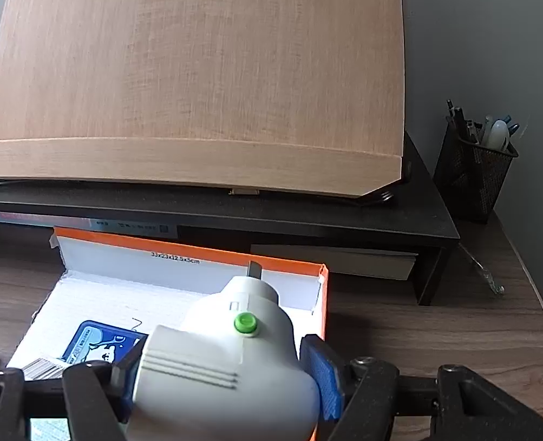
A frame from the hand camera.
Estimate the distance from the camera to the spot at x=17, y=281.
(1) 0.317m (2) 0.524m
1
Estimate the distance from the camera to the spot at x=416, y=300.
(1) 0.110m (2) 0.336m (3) 0.231m (4) 0.159m
2
Estimate the distance from the camera to the spot at x=60, y=195.
(1) 0.603m (2) 0.298m
2
Estimate the distance from the camera to the spot at x=98, y=339.
(1) 0.239m (2) 0.116m (3) 0.493m
1
Estimate the distance from the camera to the spot at x=150, y=406.
(1) 0.087m (2) 0.132m
1
Estimate the distance from the camera to the spot at x=173, y=431.
(1) 0.088m (2) 0.139m
1
How far off is the spot at x=440, y=94 from whoever took this picture?
(1) 0.436m (2) 0.774m (3) 1.373m
1
